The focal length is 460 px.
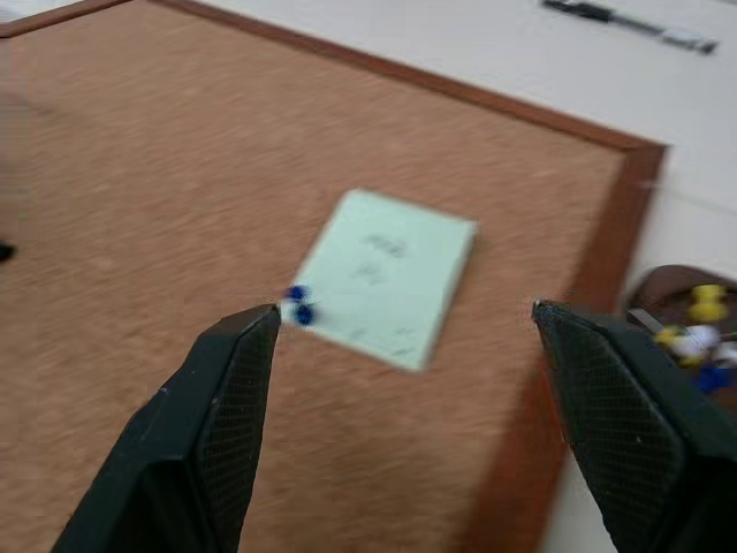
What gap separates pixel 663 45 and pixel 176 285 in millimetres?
365

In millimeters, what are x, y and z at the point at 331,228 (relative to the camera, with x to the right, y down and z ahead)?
(-12, -19, 174)

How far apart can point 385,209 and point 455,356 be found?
0.07 meters

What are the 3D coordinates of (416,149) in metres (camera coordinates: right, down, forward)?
(0.025, -0.061, 0.215)

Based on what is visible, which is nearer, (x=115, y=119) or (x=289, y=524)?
(x=289, y=524)

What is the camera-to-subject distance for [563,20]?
346 millimetres

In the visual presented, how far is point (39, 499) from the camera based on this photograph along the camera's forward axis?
0.356 feet

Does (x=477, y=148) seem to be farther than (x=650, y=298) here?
Yes

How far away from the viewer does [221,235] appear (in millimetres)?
171

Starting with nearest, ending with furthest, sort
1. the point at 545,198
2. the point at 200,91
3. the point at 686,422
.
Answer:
the point at 686,422 → the point at 545,198 → the point at 200,91

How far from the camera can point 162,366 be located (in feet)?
0.44

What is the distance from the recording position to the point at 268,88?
9.78 inches

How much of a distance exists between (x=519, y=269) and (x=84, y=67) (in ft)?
0.86

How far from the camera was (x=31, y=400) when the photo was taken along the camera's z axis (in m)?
0.12

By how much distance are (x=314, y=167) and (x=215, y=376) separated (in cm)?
14.6

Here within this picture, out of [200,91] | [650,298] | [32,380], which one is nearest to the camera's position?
[32,380]

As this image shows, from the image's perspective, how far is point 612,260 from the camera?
0.553 feet

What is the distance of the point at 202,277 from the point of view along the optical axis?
0.514 feet

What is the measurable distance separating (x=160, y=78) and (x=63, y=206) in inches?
4.33

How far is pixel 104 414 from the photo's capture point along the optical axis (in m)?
0.12

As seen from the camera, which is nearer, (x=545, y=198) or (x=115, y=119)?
(x=545, y=198)

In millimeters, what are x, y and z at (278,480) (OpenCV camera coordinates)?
(-21, 51, 114)

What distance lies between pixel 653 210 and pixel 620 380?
0.526ft
